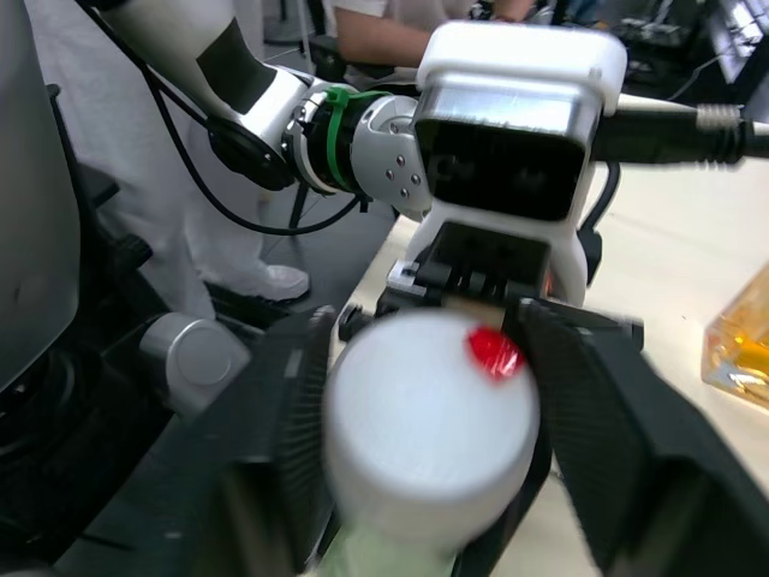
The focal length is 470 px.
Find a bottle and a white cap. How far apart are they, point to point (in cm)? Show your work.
Bottle: at (735, 355), depth ≈ 29.6 cm
White cap: at (430, 439), depth ≈ 8.0 cm
Difference across the image ≈ 21.8 cm
Depth difference = 29.6 - 8.0 = 21.6 cm
Straight-line distance = √(difference across the image² + depth difference²) = √(21.8² + 21.6²) = 30.7 cm
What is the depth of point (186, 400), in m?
0.414
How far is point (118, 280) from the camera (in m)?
0.555
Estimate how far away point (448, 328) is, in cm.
9.7
